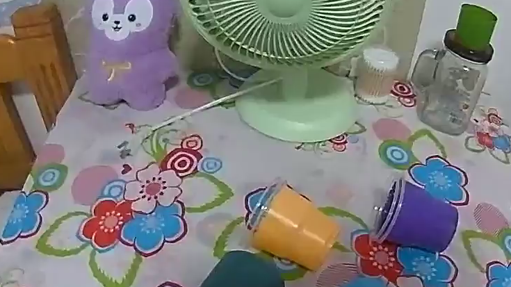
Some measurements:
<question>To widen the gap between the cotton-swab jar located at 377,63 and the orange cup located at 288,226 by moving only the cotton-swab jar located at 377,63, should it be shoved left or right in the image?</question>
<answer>Right</answer>
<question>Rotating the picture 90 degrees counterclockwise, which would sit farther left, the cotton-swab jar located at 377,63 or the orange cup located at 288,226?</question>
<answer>The cotton-swab jar</answer>
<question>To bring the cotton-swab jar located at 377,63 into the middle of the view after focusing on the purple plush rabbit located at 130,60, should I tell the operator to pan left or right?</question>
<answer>Right</answer>
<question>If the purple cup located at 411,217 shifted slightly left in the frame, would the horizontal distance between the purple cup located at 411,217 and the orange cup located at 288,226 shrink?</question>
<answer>Yes</answer>
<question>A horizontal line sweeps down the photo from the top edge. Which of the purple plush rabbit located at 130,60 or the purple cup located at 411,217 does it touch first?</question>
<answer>The purple plush rabbit</answer>
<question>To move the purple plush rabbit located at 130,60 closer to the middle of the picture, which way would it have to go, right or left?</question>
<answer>Right</answer>
